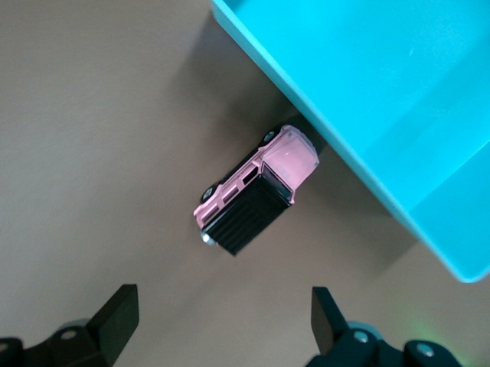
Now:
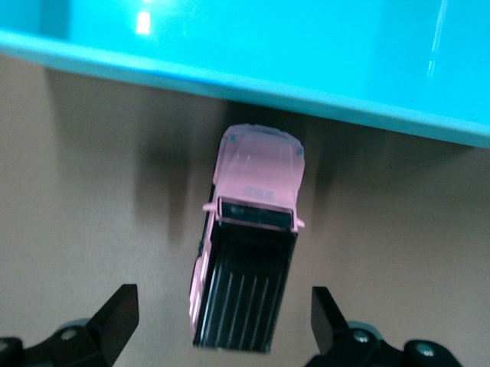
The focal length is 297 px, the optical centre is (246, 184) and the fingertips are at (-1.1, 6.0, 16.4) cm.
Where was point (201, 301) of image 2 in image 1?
[222, 209]
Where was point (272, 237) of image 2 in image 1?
[279, 199]
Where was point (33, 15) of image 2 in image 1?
out of view
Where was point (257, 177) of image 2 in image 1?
[287, 162]
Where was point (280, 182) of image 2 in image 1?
[296, 173]
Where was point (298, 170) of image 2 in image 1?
[307, 173]
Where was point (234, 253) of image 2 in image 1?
[256, 196]
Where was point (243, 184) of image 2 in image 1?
[278, 162]
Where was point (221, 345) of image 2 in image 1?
[215, 238]
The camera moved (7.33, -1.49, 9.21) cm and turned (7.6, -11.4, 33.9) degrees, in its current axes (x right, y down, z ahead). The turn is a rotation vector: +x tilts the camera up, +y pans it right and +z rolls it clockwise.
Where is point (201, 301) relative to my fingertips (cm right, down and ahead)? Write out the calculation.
In image 1: (222, 209)
Lens distortion: small
Without the rotation = (222, 209) rotated by (-7.6, 11.4, -33.9) degrees = (308, 240)
Shift in x = 308 - 201 = 107 px
Pixels from centre = 308 - 246 = 62 px
Depth = (focal length · move right - pixels from centre · move ahead) / shift = (297 · 7.33 - 62 · 9.21) / 107 = (2177.01 - 571.02) / 107 = 1605.99 / 107 = 15.0 cm
Right of the camera = (x - centre x) · depth / focal length = (201 - 246) · 15.0 / 297 = -2.3 cm
Down from the camera = (y - centre y) · depth / focal length = (301 - 184) · 15.0 / 297 = 5.9 cm
From the fingertips = (right, down, depth) - fingertips = (-2.3, 5.9, 15.0) - (-1.1, 6.0, 16.4) = (-1.2, -0.1, -1.4) cm
Between the fingers? yes
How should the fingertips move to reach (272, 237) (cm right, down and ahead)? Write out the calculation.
In image 1: (279, 199)
Lens distortion: small
Without the rotation = (279, 199) rotated by (-7.6, 11.4, -33.9) degrees = (353, 198)
Shift in x = 353 - 272 = 81 px
Pixels from centre = 353 - 246 = 107 px
Depth = (focal length · move right - pixels from centre · move ahead) / shift = (297 · 7.33 - 107 · 9.21) / 81 = (2177.01 - 985.47) / 81 = 1191.54 / 81 = 14.7 cm
Right of the camera = (x - centre x) · depth / focal length = (272 - 246) · 14.7 / 297 = 1.3 cm
Down from the camera = (y - centre y) · depth / focal length = (237 - 184) · 14.7 / 297 = 2.6 cm
From the fingertips = (right, down, depth) - fingertips = (1.3, 2.6, 14.7) - (-1.1, 6.0, 16.4) = (2.4, -3.4, -1.7) cm
Between the fingers? no
